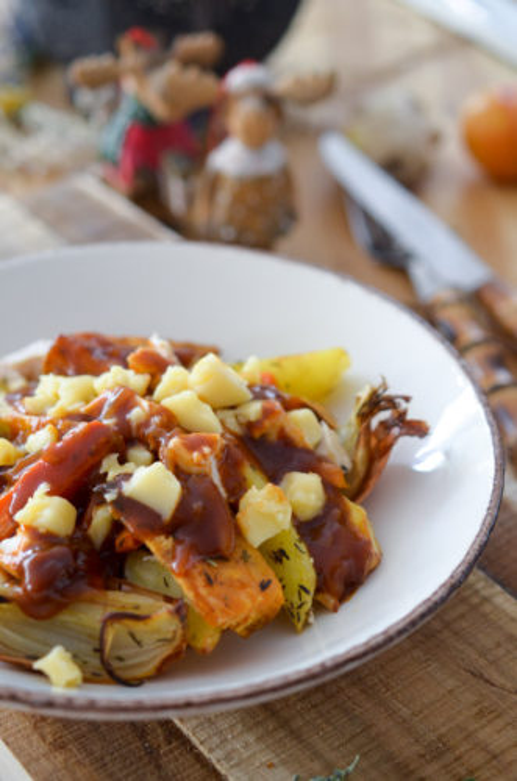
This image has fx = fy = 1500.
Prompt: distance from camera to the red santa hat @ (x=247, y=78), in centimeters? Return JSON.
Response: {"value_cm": 79.5}

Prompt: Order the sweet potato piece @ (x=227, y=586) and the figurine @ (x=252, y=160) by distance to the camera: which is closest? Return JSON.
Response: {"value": "sweet potato piece"}

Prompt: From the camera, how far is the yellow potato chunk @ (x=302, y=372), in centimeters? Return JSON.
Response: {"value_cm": 60.1}

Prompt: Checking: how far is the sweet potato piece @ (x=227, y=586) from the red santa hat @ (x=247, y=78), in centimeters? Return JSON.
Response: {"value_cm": 38.2}

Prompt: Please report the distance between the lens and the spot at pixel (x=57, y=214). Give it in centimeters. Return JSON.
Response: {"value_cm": 80.2}

